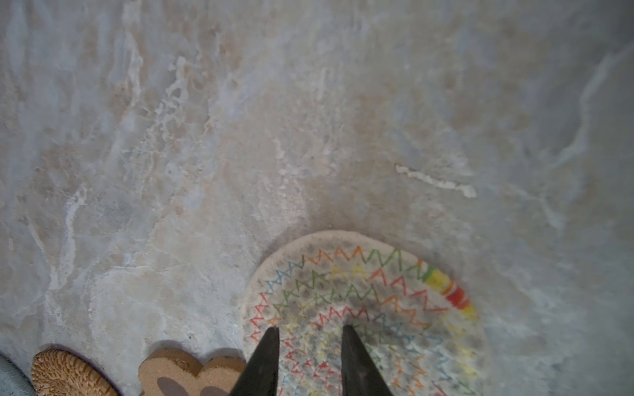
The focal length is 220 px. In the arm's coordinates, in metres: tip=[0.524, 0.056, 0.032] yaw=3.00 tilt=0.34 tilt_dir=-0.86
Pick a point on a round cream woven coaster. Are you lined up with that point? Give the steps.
Round cream woven coaster: pixel (360, 291)
Spot straight below the gripper: (312, 326)
Gap right in the image ≈ 0.020 m
Gap up in the image ≈ 0.020 m
Image right, in the arm's axes = (cos(yaw), sin(yaw)) = (cos(3.00), sin(3.00)) = (-0.990, 0.141)
Image up, in the arm's axes = (-sin(yaw), cos(yaw)) = (-0.141, -0.990)
Move = gap right * image right + gap up * image up = 0.020 * (-0.990, 0.141) + 0.020 * (-0.141, -0.990) = (-0.023, -0.017) m
Target = tip + move = (0.524, 0.056) + (-0.023, -0.017) = (0.501, 0.039) m
Distance to move = sqrt((-0.023)^2 + (-0.017)^2) = 0.029 m
Lined up (within 0.02 m)? 0.029 >= 0.02, so no
